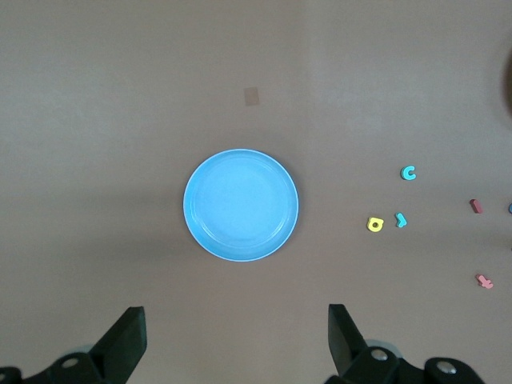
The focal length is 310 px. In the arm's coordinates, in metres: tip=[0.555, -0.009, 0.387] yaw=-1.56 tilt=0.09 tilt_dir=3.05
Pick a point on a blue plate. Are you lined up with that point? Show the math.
Blue plate: pixel (241, 200)
Where the gripper would land: (254, 191)
Error right in the picture ≈ -0.024 m
Error up in the picture ≈ -0.015 m
Picture right, in the arm's axes = (cos(yaw), sin(yaw)) = (cos(-1.56), sin(-1.56)) = (0.011, -1.000)
Picture up, in the arm's axes = (-sin(yaw), cos(yaw)) = (1.000, 0.011)
Move = error right * picture right + error up * picture up = -0.024 * (0.011, -1.000) + (-0.015) * (1.000, 0.011) = (-0.015, 0.024) m
Target = tip + move = (0.555, -0.009) + (-0.015, 0.024) = (0.540, 0.015) m
Length of the move = sqrt((-0.015)^2 + 0.024^2) = 0.028 m
Lined up (within 0.02 m)? 0.028 >= 0.02, so no
